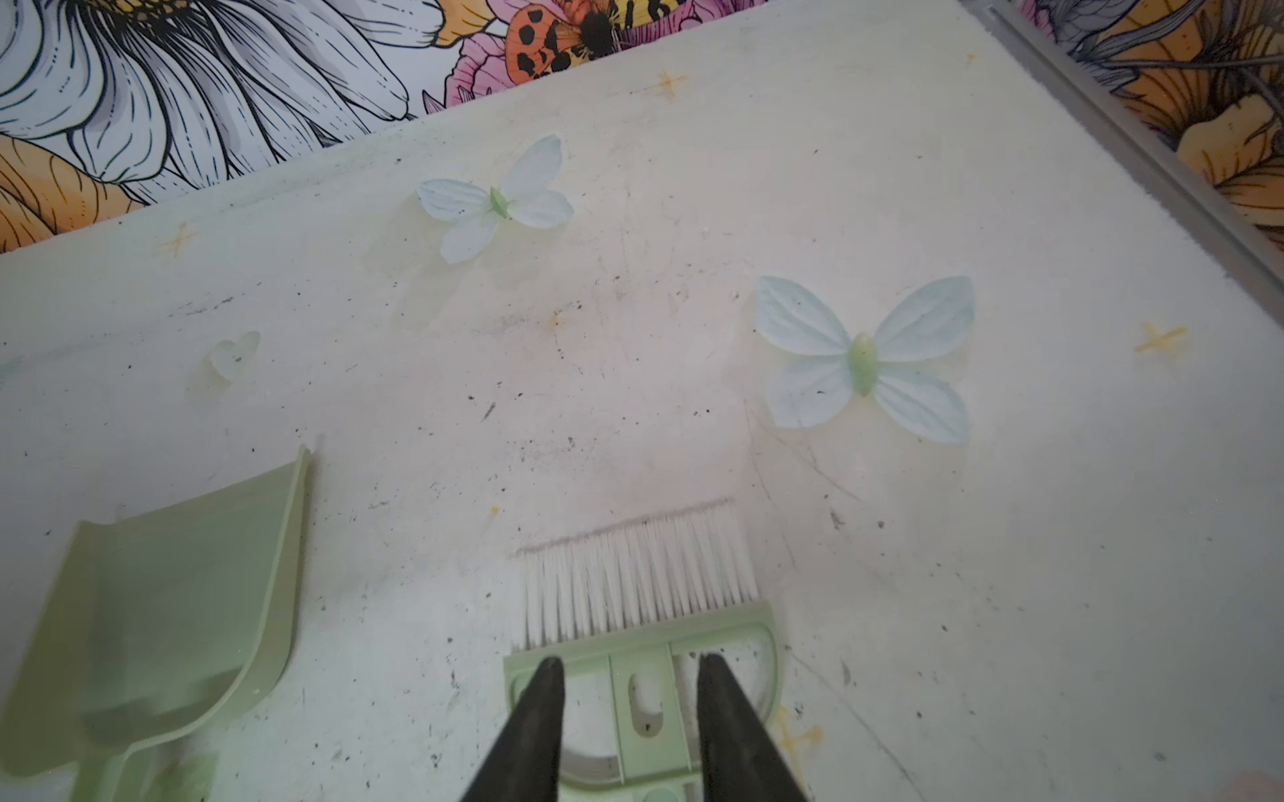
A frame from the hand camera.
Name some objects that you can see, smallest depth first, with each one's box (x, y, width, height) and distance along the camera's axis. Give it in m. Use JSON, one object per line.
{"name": "green brush", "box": [504, 501, 276, 301], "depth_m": 0.190}
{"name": "green dustpan", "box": [0, 448, 310, 354], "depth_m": 0.218}
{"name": "white butterfly", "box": [756, 277, 218, 167], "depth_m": 0.219}
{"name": "white butterfly", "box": [417, 135, 157, 129], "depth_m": 0.297}

